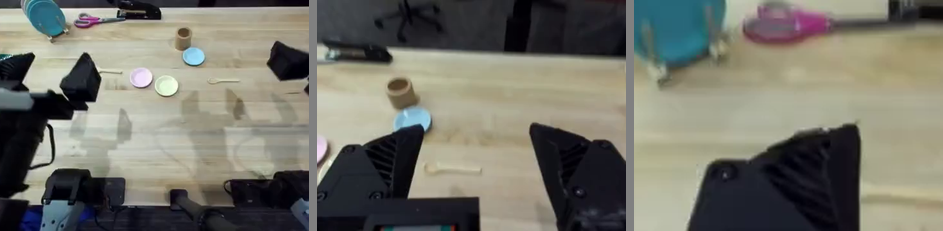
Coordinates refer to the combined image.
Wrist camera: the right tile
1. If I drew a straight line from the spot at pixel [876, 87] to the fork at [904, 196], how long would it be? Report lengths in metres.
0.142 metres.
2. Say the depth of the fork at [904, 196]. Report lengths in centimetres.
49.4 centimetres.
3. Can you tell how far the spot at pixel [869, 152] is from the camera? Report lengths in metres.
0.529 metres.
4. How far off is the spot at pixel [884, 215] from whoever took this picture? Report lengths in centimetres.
48.1 centimetres.
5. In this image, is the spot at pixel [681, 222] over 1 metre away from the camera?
Nope.
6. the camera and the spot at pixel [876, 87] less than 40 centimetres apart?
Nope.
